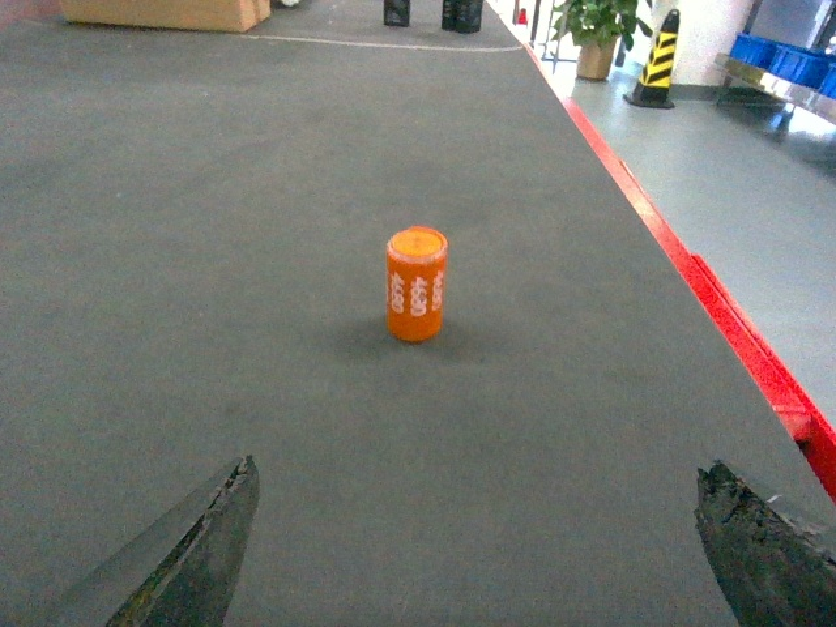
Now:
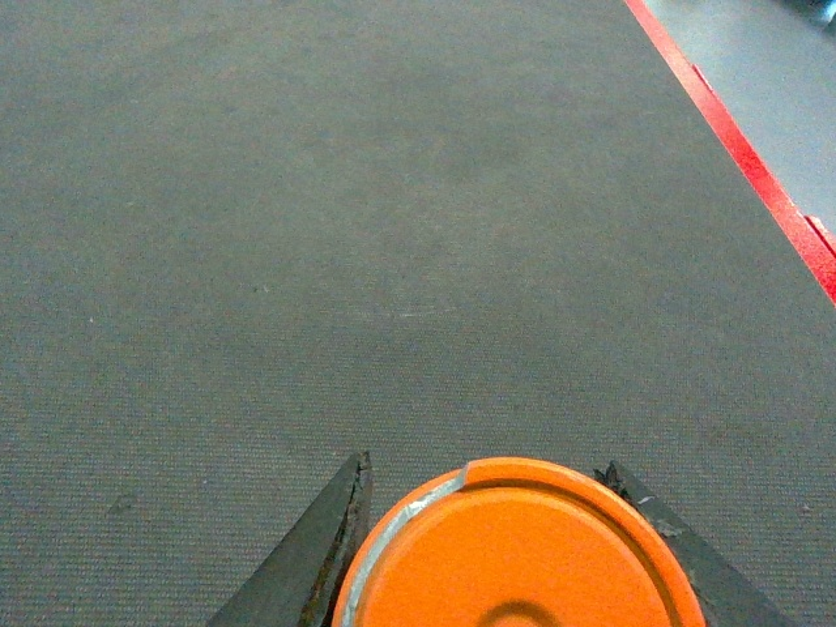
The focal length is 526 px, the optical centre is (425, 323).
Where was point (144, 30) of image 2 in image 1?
[216, 141]
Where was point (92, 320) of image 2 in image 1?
[198, 313]
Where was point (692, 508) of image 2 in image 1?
[594, 413]
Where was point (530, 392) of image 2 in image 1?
[490, 352]
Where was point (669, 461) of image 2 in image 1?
[580, 389]
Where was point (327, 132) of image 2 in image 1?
[351, 204]
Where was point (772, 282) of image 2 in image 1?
[660, 292]
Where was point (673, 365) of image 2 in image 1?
[587, 337]
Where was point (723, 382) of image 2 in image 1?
[620, 347]
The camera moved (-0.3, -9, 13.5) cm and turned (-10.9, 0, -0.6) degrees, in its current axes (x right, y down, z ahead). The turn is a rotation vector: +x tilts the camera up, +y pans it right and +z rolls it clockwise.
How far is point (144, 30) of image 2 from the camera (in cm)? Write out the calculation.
In image 1: (216, 141)
Lens distortion: small
With the camera's turn undone = (216, 141) rotated by (10.9, 0, 0.6) degrees = (200, 17)
Shift in x = 200 - 144 = 56 px
Pixels from centre = 200 - 425 = -225 px
Depth = (focal length * move right - pixels from centre * move ahead) / shift = (526 * (-0.3) - (-225) * 13.5) / 56 = (-157.8 - (-3037.5)) / 56 = 2879.7 / 56 = 51.4 cm
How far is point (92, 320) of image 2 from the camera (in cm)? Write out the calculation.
In image 1: (198, 313)
Lens distortion: small
With the camera's turn undone = (198, 313) rotated by (10.9, 0, 0.6) degrees = (194, 209)
Shift in y = 209 - 320 = -111 px
Pixels from centre = 209 - 323 = -114 px
Depth = (focal length * move down - pixels from centre * move ahead) / shift = (526 * (-9) - (-114) * 13.5) / (-111) = (-4734 - (-1539)) / (-111) = -3195 / (-111) = 28.8 cm
